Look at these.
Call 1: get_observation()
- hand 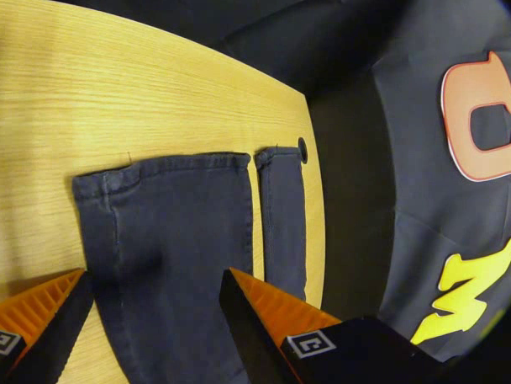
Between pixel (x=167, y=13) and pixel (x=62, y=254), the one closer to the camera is pixel (x=62, y=254).
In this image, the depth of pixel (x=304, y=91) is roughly 684mm.
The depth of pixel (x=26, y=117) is 98mm.
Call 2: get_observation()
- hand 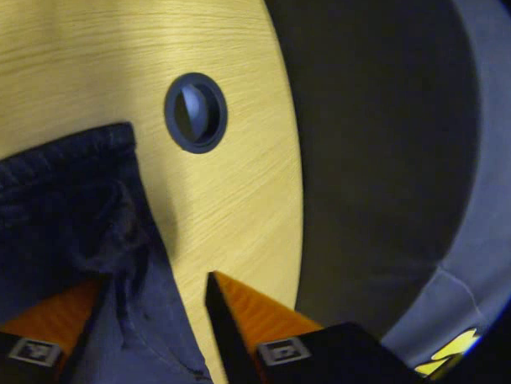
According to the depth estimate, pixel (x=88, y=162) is 155mm from the camera.
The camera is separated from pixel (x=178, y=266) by 252mm.
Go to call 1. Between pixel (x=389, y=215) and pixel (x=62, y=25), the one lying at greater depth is pixel (x=389, y=215).
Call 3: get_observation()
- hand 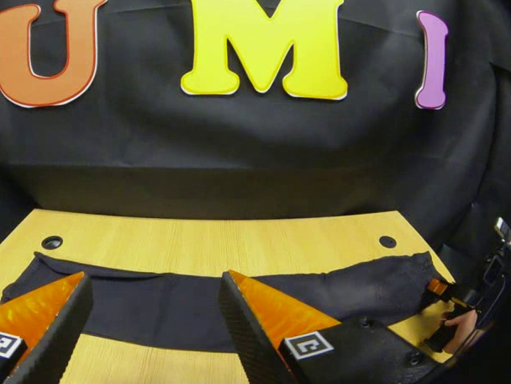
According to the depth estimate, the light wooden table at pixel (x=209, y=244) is 591mm from the camera.
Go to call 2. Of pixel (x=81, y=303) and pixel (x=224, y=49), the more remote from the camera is pixel (x=224, y=49).
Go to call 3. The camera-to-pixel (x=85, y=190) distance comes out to 538mm.
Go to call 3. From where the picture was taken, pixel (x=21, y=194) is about 533mm away.
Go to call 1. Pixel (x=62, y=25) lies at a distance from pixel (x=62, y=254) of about 171mm.
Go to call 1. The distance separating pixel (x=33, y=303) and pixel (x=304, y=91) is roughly 743mm.
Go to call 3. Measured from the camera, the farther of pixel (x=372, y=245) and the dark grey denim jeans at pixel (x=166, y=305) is pixel (x=372, y=245).
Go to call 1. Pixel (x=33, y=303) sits 74mm from the camera.
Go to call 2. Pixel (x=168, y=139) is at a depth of 215mm.
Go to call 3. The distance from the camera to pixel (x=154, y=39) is 399mm.
